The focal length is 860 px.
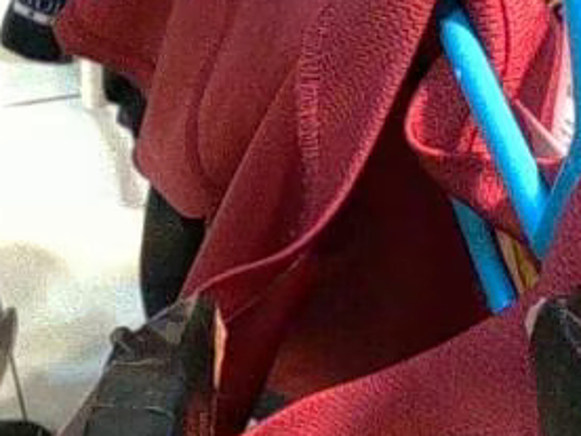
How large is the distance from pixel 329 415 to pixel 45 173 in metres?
0.876

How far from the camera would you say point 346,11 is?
0.154 meters

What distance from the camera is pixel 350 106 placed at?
0.160 meters

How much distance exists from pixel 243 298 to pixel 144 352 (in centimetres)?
9.9

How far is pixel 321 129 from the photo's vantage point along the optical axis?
0.563 feet

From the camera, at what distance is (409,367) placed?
0.457ft

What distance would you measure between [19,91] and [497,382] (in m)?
0.972

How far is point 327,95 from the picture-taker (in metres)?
0.167

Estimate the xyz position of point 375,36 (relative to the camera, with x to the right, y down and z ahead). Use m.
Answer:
(0.015, -0.032, 0.148)

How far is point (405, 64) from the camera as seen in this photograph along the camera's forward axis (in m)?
0.146

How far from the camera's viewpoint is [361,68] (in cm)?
15.4

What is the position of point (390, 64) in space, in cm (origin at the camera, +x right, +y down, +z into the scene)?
(1.7, -2.6, 14.7)

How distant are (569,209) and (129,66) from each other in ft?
1.036

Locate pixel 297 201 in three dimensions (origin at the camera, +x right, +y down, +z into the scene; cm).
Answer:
(0.2, -0.4, 19.4)

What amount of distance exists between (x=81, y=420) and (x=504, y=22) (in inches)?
3.68

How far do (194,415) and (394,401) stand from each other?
6.4 centimetres

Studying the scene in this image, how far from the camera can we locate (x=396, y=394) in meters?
0.141

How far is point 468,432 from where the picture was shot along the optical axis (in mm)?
129
